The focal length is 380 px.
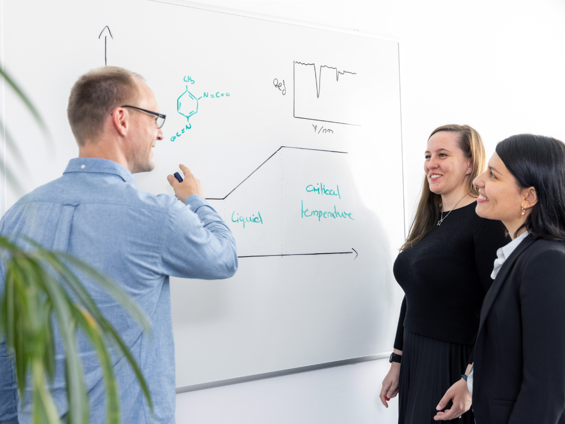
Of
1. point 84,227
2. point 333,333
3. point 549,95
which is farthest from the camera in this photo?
point 549,95

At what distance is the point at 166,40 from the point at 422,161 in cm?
115

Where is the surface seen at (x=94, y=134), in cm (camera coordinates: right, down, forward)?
(-42, -17, 85)

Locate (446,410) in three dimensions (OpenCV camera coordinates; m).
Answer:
(0.52, 0.62, 1.19)

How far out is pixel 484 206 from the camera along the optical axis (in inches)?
41.3

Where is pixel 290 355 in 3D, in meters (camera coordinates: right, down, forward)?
(0.03, 0.53, 1.39)

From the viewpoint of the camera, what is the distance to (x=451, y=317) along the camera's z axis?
47.4 inches

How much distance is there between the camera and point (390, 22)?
5.33 feet

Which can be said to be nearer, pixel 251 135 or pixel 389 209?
pixel 251 135

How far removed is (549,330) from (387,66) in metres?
1.16

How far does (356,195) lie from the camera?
59.9 inches

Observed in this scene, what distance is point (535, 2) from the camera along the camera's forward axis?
76.9 inches

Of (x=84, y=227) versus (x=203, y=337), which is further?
(x=203, y=337)

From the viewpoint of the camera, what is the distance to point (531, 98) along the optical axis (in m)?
1.96

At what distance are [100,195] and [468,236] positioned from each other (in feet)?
3.51

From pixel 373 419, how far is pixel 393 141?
1.16 m

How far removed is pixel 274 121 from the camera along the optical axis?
4.48 ft

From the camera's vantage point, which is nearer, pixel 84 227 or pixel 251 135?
pixel 84 227

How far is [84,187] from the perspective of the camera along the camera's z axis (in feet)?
2.61

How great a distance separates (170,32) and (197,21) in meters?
0.10

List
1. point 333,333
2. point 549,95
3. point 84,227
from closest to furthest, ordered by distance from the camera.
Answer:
point 84,227 < point 333,333 < point 549,95

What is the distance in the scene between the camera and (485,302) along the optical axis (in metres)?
0.99

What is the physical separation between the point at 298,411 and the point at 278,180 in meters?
0.88
